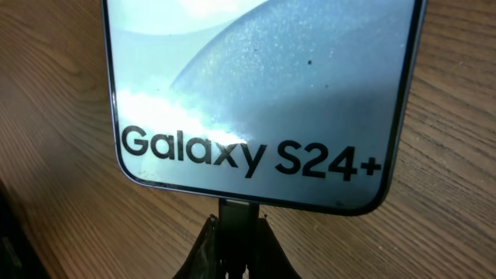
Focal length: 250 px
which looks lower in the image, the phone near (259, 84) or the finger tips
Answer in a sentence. The finger tips are lower in the image.
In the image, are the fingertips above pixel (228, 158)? No.
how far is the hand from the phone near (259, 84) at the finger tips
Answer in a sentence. The distance from the fingertips to the phone near (259, 84) is 2.4 in.
